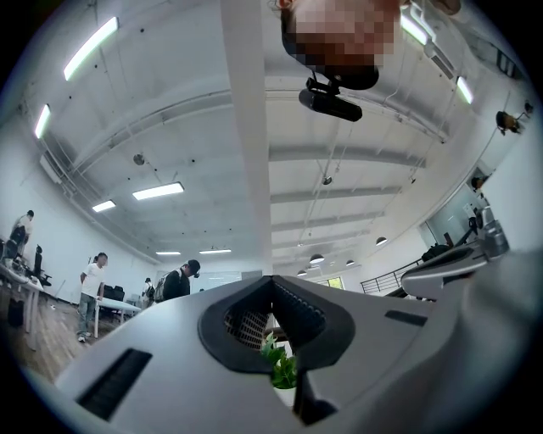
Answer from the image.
line length the surface at (303, 113) to the surface at (273, 193): 7.3 ft
line length the surface at (331, 164) to the surface at (297, 175): 2.9 ft
line length the surface at (200, 225) to the surface at (303, 146): 14.2 ft
